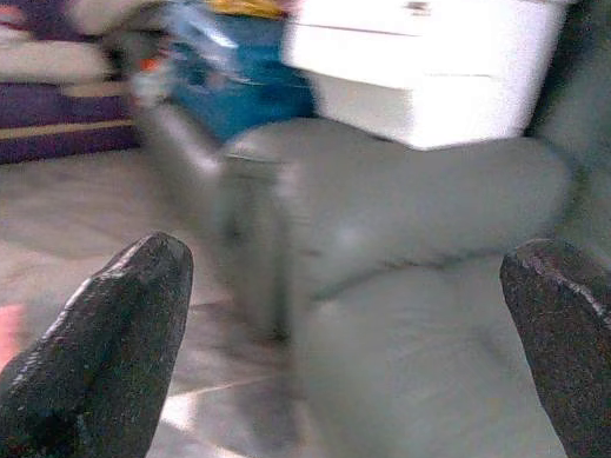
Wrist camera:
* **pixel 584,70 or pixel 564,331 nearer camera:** pixel 564,331
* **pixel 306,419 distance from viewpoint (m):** 1.047
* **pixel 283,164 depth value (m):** 0.841
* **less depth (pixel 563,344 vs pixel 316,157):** pixel 563,344
